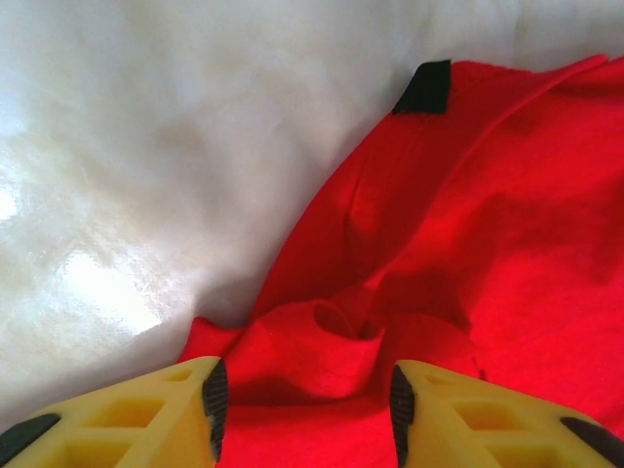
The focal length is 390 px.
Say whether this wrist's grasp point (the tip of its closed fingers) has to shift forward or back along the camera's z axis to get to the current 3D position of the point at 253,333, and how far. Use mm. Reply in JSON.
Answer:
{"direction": "forward", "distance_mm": 27}

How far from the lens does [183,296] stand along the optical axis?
0.132 meters

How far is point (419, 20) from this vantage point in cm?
11.8

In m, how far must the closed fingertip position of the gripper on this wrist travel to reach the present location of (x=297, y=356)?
0.025

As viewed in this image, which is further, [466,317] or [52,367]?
[466,317]

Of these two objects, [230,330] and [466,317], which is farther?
[466,317]

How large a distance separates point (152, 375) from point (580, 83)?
0.154 metres

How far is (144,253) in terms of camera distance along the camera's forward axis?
12.2cm

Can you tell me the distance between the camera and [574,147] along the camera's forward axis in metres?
0.135

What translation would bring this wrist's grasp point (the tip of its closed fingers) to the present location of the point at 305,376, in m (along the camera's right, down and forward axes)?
(-0.001, 0.010, 0.026)

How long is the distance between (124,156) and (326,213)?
2.53 inches

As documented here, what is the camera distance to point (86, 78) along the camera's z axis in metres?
0.098

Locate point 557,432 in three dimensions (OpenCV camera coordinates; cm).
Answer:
(4.0, 3.1, 6.0)

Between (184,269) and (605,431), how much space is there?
0.113 metres

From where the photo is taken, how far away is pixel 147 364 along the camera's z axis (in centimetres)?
13.9

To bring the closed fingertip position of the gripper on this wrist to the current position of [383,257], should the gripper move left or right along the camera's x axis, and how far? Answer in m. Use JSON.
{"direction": "right", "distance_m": 0.025}

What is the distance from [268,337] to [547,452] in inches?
3.08

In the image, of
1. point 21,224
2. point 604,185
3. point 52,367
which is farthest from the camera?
point 604,185

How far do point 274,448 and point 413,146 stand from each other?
0.107 m

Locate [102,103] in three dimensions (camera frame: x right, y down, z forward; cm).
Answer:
(-5.4, -3.6, 10.2)

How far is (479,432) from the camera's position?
6.1 centimetres

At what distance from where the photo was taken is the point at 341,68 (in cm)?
11.7

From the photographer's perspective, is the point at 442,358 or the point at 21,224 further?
the point at 442,358

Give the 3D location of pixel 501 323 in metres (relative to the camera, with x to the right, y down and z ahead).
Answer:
(0.085, 0.037, 0.165)

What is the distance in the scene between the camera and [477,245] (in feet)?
0.482

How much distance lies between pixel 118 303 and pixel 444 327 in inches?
4.56

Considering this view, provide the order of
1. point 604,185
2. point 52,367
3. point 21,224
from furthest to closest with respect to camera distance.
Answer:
point 604,185, point 52,367, point 21,224
